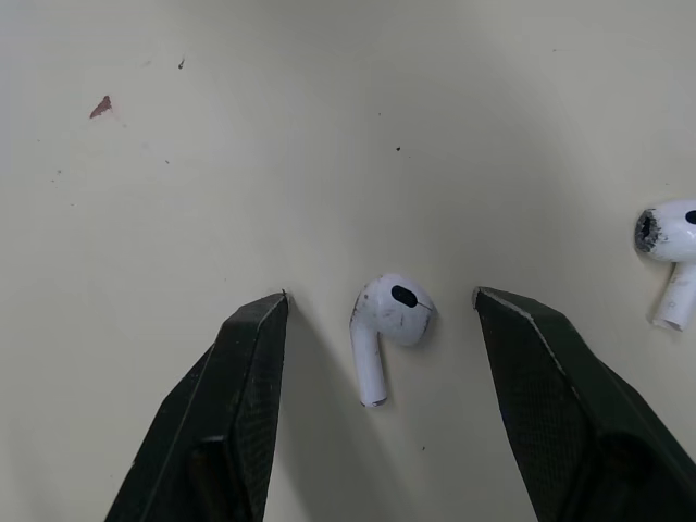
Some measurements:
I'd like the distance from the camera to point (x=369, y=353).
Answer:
10 centimeters
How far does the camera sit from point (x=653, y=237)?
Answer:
10 centimeters
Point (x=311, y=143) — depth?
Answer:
11 centimeters
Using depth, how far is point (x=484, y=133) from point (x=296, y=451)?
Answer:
9 centimeters
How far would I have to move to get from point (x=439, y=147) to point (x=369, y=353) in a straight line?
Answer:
5 centimeters
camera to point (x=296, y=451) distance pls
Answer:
10 centimeters
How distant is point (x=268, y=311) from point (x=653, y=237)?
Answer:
9 centimeters
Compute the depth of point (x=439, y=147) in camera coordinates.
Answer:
11 centimeters
